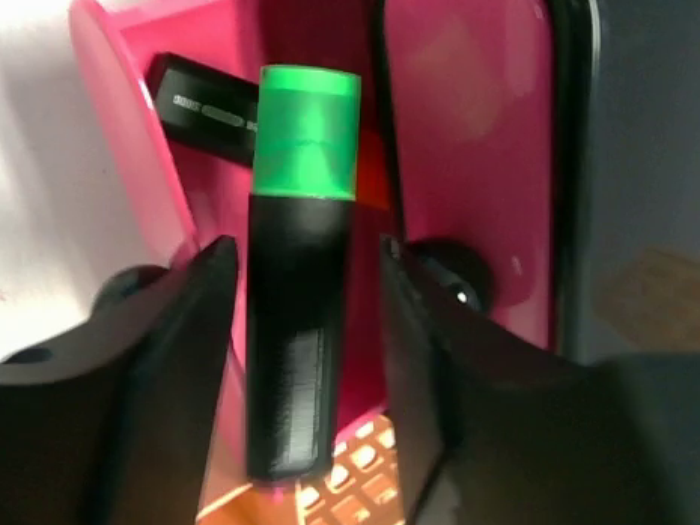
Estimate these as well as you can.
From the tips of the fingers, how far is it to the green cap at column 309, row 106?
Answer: 0.04 meters
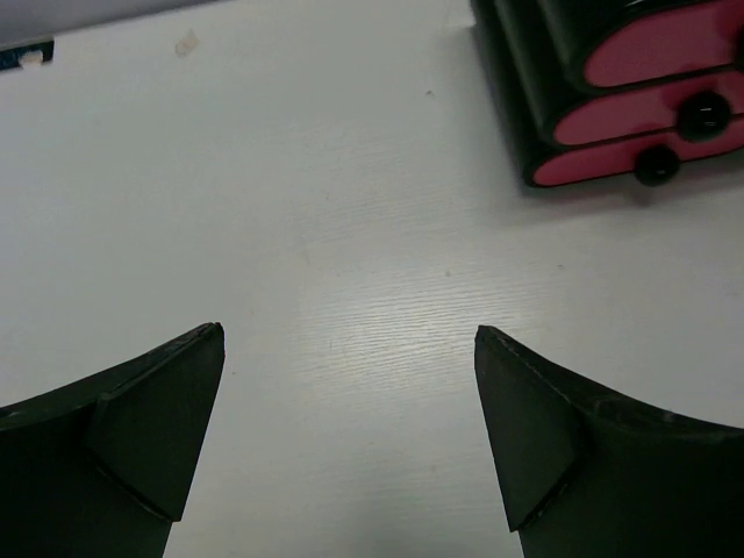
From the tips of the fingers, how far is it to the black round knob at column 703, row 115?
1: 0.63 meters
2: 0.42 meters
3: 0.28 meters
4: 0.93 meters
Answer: 3
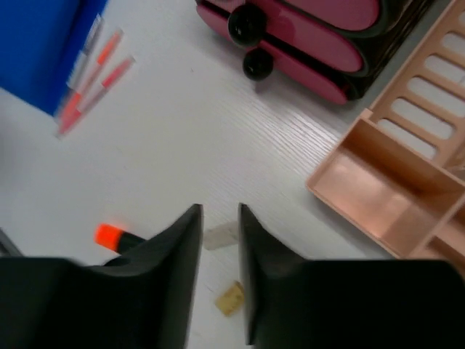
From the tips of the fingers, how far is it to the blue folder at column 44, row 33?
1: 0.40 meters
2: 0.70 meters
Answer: 1
